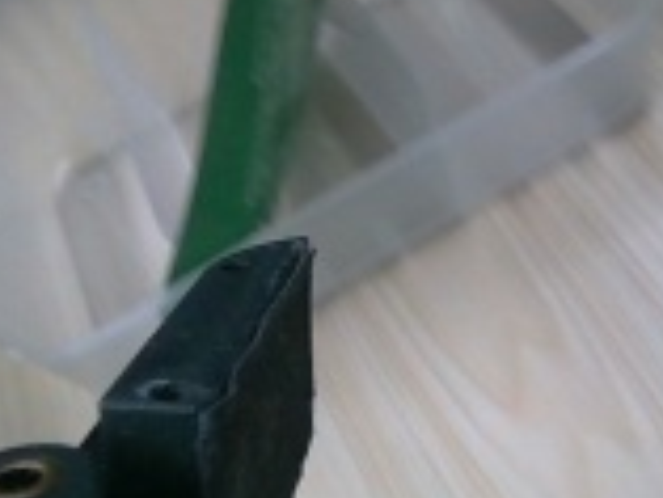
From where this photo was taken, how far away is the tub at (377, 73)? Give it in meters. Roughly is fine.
approx. 0.36 meters
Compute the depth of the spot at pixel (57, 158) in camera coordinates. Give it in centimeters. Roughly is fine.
approx. 38 centimeters
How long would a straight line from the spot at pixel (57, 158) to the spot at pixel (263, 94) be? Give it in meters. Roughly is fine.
approx. 0.18 meters
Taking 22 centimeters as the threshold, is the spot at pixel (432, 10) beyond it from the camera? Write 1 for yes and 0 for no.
1
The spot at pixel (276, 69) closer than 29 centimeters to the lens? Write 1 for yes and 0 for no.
1
